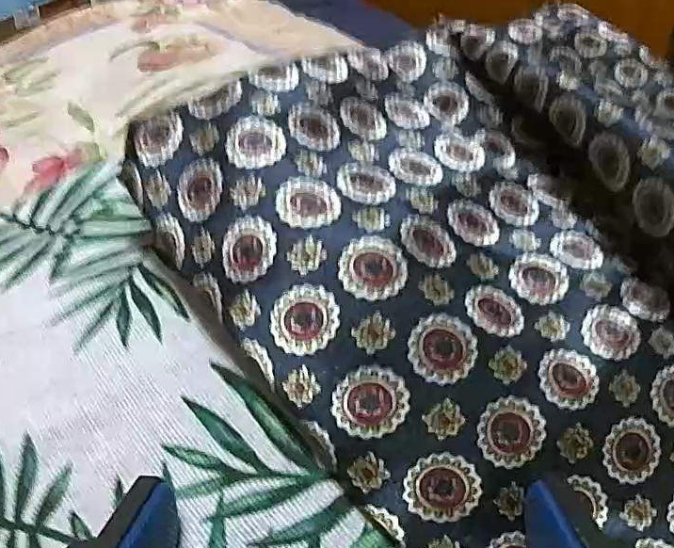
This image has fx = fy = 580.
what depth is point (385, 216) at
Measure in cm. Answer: The camera is 14.7 centimetres from point (385, 216).
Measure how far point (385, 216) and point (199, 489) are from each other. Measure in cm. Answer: About 8.0 centimetres, straight-line.
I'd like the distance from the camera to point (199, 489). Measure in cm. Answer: About 12.2 centimetres.
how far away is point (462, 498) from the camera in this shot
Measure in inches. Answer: 4.3 inches.
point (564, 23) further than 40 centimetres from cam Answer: no
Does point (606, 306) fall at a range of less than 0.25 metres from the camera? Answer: yes
